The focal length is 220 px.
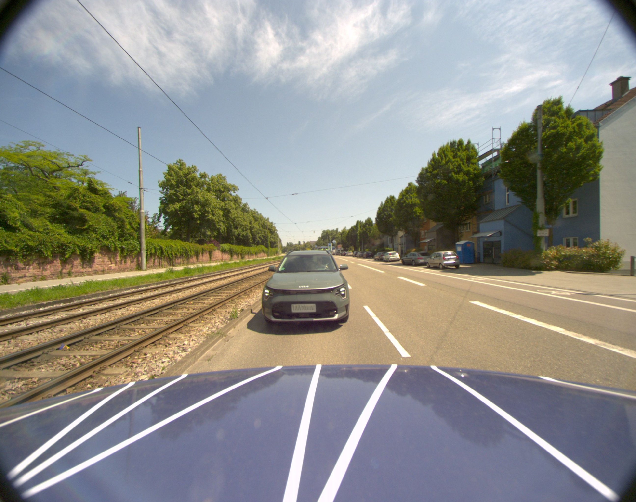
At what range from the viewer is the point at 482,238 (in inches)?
841

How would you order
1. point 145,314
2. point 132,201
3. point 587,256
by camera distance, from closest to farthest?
point 145,314 → point 587,256 → point 132,201

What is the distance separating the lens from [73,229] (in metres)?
13.7

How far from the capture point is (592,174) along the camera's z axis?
12.9 metres

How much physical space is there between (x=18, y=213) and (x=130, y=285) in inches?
281

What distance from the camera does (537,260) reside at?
46.9ft

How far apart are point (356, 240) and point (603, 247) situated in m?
62.1

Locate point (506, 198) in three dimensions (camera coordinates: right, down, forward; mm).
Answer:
(17020, -5013, 20259)

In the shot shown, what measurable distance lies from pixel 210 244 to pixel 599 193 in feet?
129

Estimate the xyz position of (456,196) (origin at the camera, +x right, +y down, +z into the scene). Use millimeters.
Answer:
(14244, -5895, 23137)

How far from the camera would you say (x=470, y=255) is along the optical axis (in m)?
21.3

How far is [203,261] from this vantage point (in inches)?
1156

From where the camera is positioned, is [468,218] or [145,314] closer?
[145,314]

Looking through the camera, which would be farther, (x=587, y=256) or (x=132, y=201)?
(x=132, y=201)

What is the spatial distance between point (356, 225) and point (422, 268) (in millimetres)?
56205

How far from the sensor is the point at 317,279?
4.99 m

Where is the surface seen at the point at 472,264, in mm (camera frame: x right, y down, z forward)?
(14607, 1085, 21233)

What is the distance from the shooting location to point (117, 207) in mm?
15985

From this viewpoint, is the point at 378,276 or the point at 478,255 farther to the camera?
the point at 478,255

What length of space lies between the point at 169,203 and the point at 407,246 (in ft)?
131

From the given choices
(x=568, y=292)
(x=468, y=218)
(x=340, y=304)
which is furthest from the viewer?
(x=468, y=218)

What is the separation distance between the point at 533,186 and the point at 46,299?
2512 centimetres

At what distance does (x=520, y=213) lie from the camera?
18.6m
